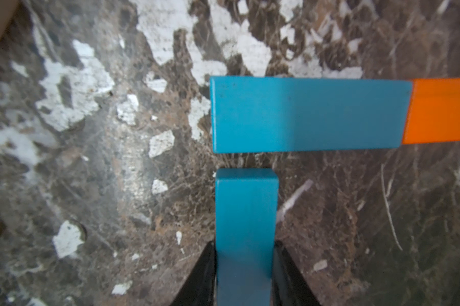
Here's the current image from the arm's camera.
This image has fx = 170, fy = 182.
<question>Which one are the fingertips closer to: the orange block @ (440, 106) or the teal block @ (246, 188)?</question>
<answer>The teal block</answer>
